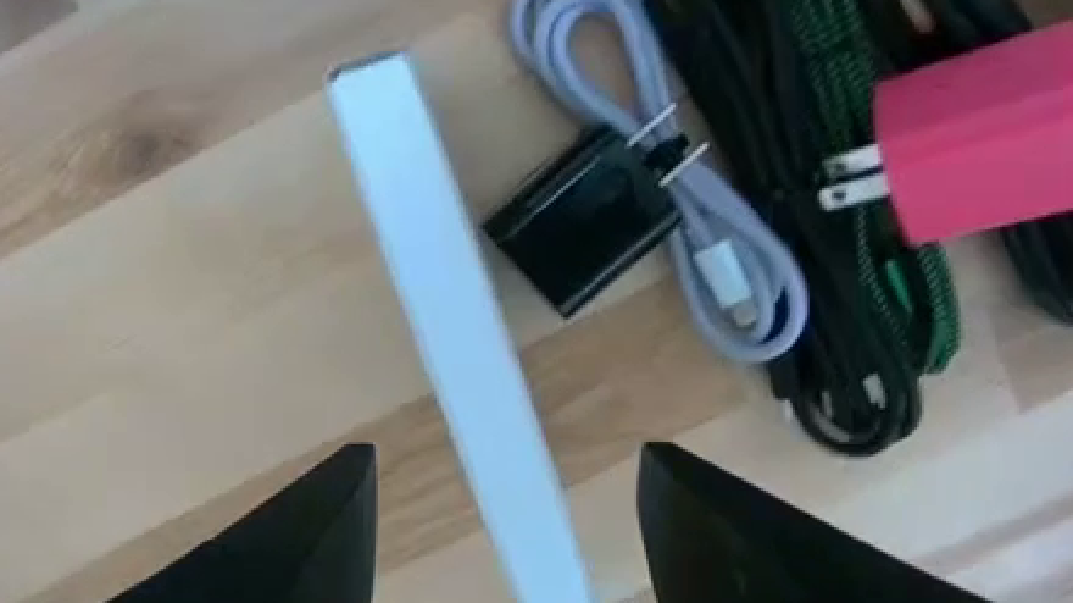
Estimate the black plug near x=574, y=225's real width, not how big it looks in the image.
3.1 cm.

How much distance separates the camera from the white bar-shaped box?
13.7 cm.

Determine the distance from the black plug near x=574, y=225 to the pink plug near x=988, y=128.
8.8 cm.

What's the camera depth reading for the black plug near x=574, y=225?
18.6 cm.

